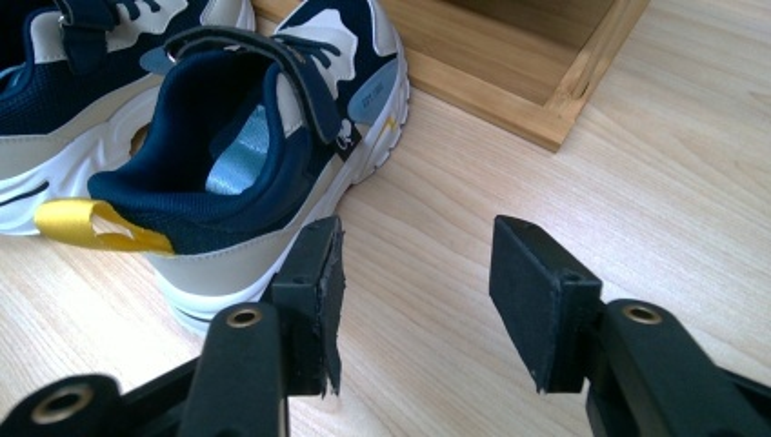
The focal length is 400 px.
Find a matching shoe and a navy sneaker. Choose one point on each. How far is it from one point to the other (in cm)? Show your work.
Matching shoe: pixel (279, 117), depth ≈ 15.7 cm
Navy sneaker: pixel (79, 91), depth ≈ 22.5 cm
Offset in the image plane ≈ 13.7 cm
Depth offset = 22.5 − 15.7 = 6.8 cm
Total distance = √(offset in the image plane² + depth offset²) = √(13.7² + 6.8²) = 15.3 cm
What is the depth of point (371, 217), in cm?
23.3
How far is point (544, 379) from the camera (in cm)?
7.7
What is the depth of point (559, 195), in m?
0.23
